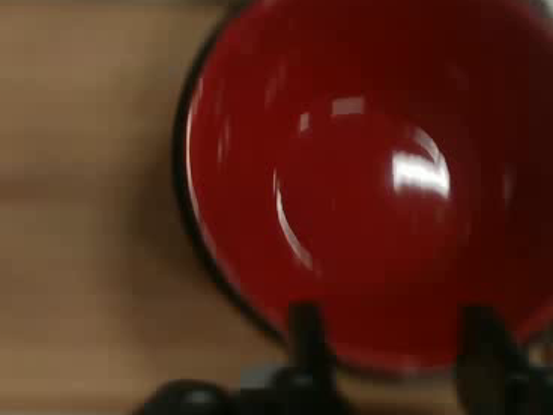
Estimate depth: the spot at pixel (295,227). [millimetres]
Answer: 338 millimetres
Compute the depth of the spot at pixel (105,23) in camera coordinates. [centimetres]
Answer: 39.4 centimetres
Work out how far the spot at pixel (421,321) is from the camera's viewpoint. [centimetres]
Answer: 31.6 centimetres
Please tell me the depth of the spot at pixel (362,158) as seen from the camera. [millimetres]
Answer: 347 millimetres
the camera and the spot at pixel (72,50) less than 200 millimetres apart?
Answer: Nope
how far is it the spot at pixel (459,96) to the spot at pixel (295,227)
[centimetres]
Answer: 7.8 centimetres
